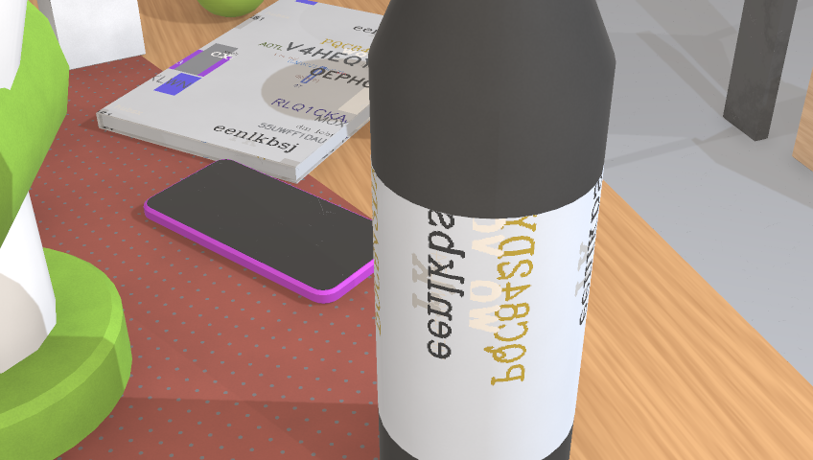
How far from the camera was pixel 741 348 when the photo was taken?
48.8 centimetres

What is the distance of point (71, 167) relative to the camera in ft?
2.062

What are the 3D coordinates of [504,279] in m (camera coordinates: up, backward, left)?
(-0.015, -0.322, -0.031)

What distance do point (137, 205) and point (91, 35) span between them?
7.91 inches

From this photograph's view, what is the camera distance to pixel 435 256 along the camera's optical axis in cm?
32.2

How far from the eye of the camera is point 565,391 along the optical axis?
0.366 meters

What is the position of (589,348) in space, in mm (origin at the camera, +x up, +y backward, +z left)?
(-56, -488, -86)

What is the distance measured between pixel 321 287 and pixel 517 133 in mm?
240

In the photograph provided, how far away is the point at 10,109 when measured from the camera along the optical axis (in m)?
0.376

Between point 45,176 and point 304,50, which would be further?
point 304,50

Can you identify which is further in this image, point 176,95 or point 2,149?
point 176,95

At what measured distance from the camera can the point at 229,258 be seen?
21.47 inches

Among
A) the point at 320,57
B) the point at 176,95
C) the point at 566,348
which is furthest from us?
the point at 320,57

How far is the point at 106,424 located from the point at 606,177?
201.6 centimetres

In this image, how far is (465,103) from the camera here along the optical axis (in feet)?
0.949

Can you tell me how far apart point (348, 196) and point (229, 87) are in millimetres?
145

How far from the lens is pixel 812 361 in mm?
1845

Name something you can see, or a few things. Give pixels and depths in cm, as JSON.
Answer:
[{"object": "book", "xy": [261, 91], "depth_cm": 68.5}]
